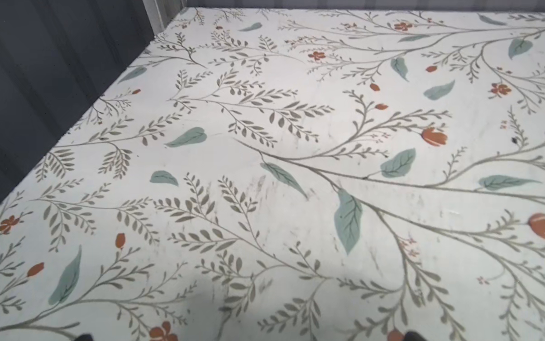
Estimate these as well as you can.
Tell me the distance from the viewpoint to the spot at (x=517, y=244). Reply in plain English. From where the picture was taken, the spot at (x=517, y=244) is about 16.5 centimeters away.
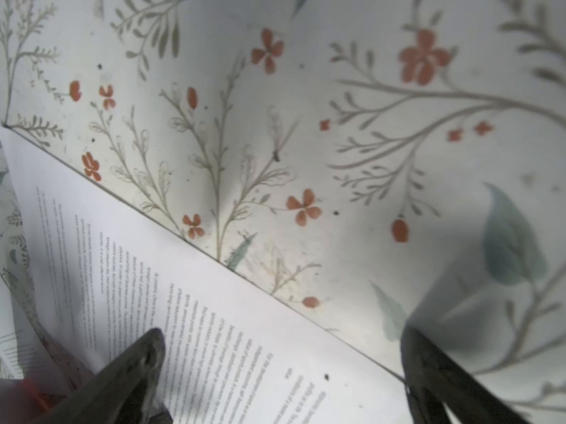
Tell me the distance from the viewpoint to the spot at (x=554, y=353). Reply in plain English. From where the picture was taken, the spot at (x=554, y=353) is about 7.6 centimeters away.
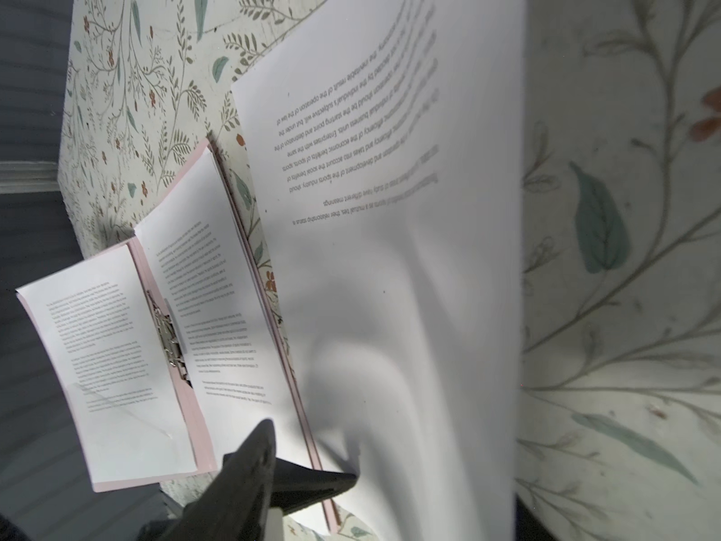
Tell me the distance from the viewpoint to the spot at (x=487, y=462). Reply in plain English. From where the picture was taken, the spot at (x=487, y=462) is about 14.5 centimeters away.
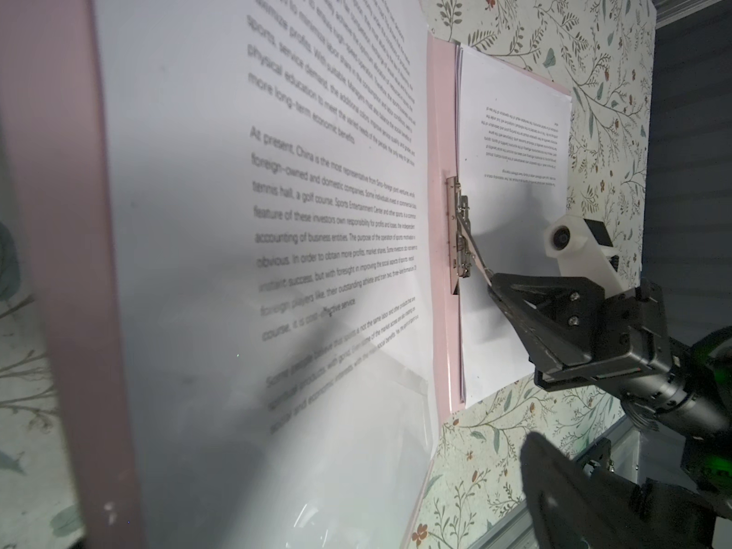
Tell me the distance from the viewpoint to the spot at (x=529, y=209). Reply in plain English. From where the picture was taken, the spot at (x=529, y=209) is about 33.8 centimeters away.
